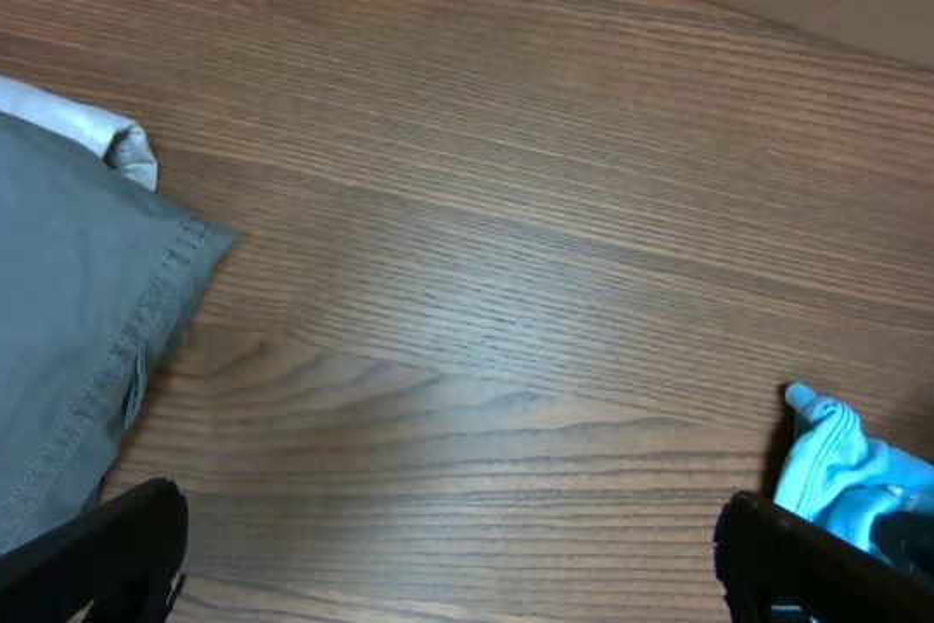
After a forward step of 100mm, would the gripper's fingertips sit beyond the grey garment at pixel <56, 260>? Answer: no
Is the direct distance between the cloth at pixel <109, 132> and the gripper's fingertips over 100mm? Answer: yes
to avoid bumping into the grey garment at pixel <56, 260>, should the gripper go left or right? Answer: right
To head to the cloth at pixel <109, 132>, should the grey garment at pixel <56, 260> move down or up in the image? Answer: up
